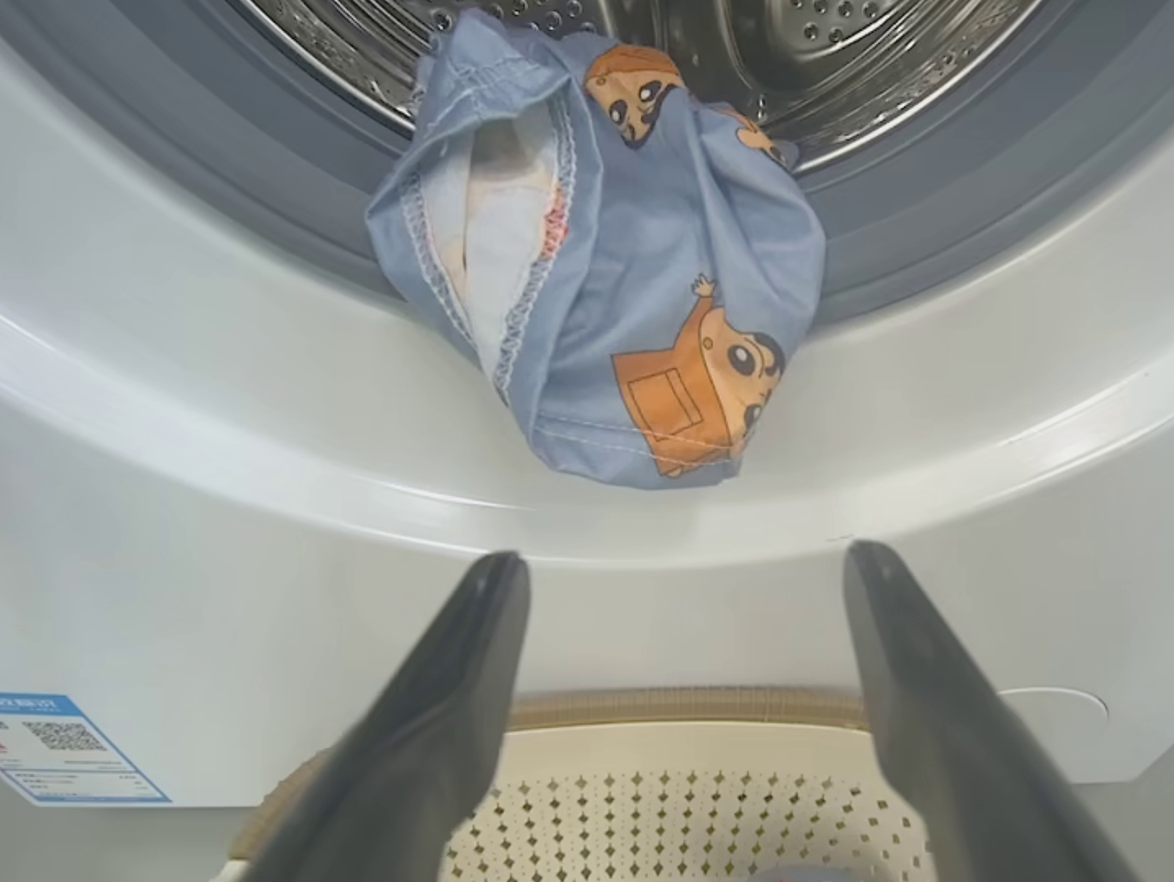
<question>How wide does the garment seen at column 595, row 231 measure?</question>
<answer>11.4 cm</answer>
<question>Estimate the distance that separates the basket seen at column 646, row 809 and the garment seen at column 595, row 231.</question>
<answer>26.9 cm</answer>
<question>What's the range from the camera to the basket seen at column 646, row 809?</question>
<answer>36.3 cm</answer>
